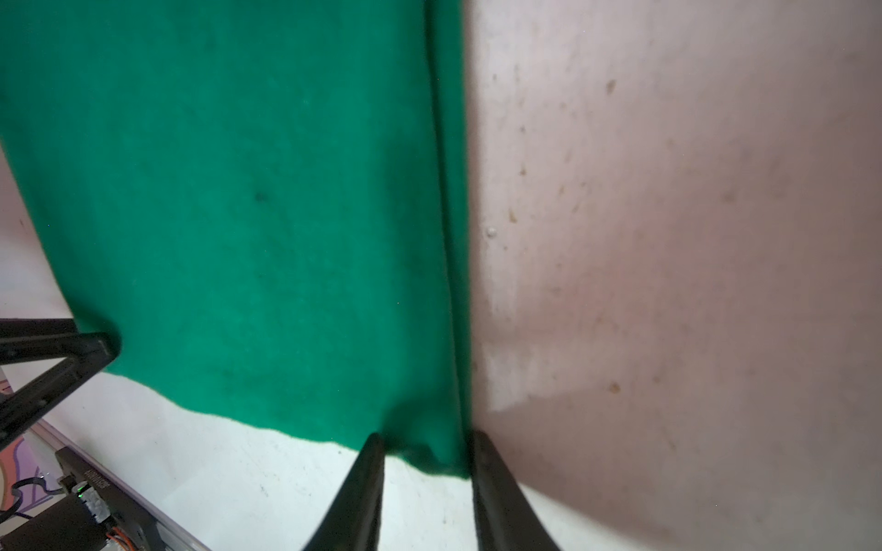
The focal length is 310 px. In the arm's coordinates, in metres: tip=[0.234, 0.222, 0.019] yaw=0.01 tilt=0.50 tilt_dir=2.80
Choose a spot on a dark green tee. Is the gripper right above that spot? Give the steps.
Dark green tee: at (234, 146)
Where the gripper would land: (429, 440)
Offset right in the picture ~ -0.053 m
Offset up in the picture ~ 0.083 m
Picture right, in the arm's axes = (cos(yaw), sin(yaw)) = (cos(0.01), sin(0.01)) = (1.000, 0.010)
Picture up, in the arm's axes = (-sin(yaw), cos(yaw)) = (-0.010, 1.000)
Move = offset right * picture right + offset up * picture up = -0.053 * (1.000, 0.010) + 0.083 * (-0.010, 1.000) = (-0.054, 0.082) m
Target = tip + move = (0.234, 0.222) + (-0.054, 0.082) = (0.180, 0.304) m
Distance to move = sqrt((-0.054)**2 + 0.082**2) = 0.098 m
Lined up (within 0.02 m)? 0.098 >= 0.02, so no
